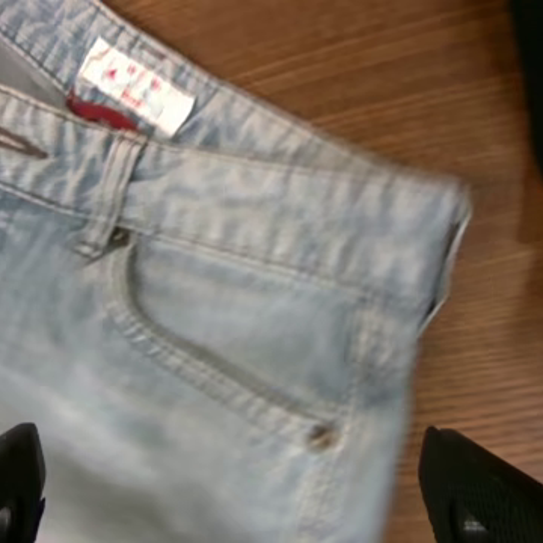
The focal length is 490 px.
Does the denim shorts located at [154, 288] appear on the left or right relative to the tool tip? Left.
Does the white label located at [124, 80] appear on the left or right relative to the tool tip? Left.
gripper pushed 20 centimetres where it points... still short of the waistband located at [249, 189]? No.
How far left/right must the TCP travel to sit in line with the waistband located at [249, 189]? Right 0.2 centimetres.
Robot self-check: advance 24 centimetres in gripper direction; still short of the white label located at [124, 80]? No.
distance from camera to the denim shorts located at [154, 288]? About 21.0 centimetres.
